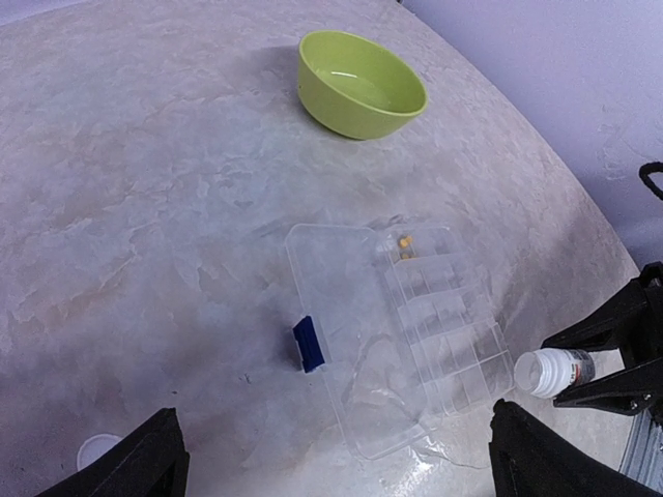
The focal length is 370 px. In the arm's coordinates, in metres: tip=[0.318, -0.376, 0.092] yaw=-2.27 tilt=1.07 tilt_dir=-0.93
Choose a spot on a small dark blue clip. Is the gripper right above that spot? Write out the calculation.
Small dark blue clip: pixel (305, 331)
Spot straight below the gripper: (270, 440)
Error right in the image ≈ 0.010 m
Error up in the image ≈ 0.053 m
Image right, in the arm's axes = (cos(yaw), sin(yaw)) = (cos(-2.27), sin(-2.27)) = (-0.644, -0.765)
Image up, in the arm's axes = (-sin(yaw), cos(yaw)) = (0.765, -0.644)
Move = error right × image right + error up × image up = 0.010 × (-0.644, -0.765) + 0.053 × (0.765, -0.644) = (0.034, -0.042) m
Goal = tip + move = (0.318, -0.376) + (0.034, -0.042) = (0.352, -0.418) m
Distance to move = √(0.034² + (-0.042)²) = 0.054 m
Lined up (within 0.02 m)? 0.054 ≥ 0.02, so no
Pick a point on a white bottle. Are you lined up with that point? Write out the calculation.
White bottle: pixel (546, 372)
Spot straight below the gripper: (270, 440)
Error right in the image ≈ 0.146 m
Error up in the image ≈ 0.026 m
Image right, in the arm's axes = (cos(yaw), sin(yaw)) = (cos(-2.27), sin(-2.27)) = (-0.644, -0.765)
Image up, in the arm's axes = (-sin(yaw), cos(yaw)) = (0.765, -0.644)
Move = error right × image right + error up × image up = 0.146 × (-0.644, -0.765) + 0.026 × (0.765, -0.644) = (-0.074, -0.128) m
Goal = tip + move = (0.318, -0.376) + (-0.074, -0.128) = (0.244, -0.504) m
Distance to move = √((-0.074)² + (-0.128)²) = 0.148 m
Lined up (within 0.02 m)? 0.148 ≥ 0.02, so no
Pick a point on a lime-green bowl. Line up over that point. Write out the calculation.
Lime-green bowl: pixel (357, 88)
Spot straight below the gripper: (270, 440)
Error right in the image ≈ 0.054 m
Error up in the image ≈ 0.283 m
Image right, in the arm's axes = (cos(yaw), sin(yaw)) = (cos(-2.27), sin(-2.27)) = (-0.644, -0.765)
Image up, in the arm's axes = (-sin(yaw), cos(yaw)) = (0.765, -0.644)
Move = error right × image right + error up × image up = 0.054 × (-0.644, -0.765) + 0.283 × (0.765, -0.644) = (0.182, -0.224) m
Goal = tip + move = (0.318, -0.376) + (0.182, -0.224) = (0.500, -0.600) m
Distance to move = √(0.182² + (-0.224)²) = 0.289 m
Lined up before the move (within 0.02 m)? 0.289 ≥ 0.02, so no
